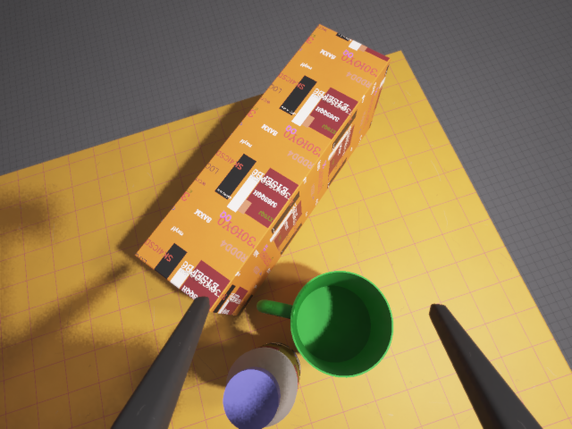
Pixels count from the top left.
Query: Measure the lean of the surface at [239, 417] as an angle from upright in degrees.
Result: 90
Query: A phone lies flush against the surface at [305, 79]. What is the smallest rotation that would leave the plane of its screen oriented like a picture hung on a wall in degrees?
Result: 90
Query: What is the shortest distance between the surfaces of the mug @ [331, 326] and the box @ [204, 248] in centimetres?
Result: 1.5
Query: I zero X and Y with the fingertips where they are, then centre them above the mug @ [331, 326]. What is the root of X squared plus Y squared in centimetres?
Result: 1.9
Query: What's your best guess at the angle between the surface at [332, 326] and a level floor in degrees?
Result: 0
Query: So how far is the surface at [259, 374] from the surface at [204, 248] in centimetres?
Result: 9.6
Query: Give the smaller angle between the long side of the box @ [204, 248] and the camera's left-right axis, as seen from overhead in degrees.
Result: 55
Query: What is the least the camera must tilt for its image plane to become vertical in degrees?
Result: 72
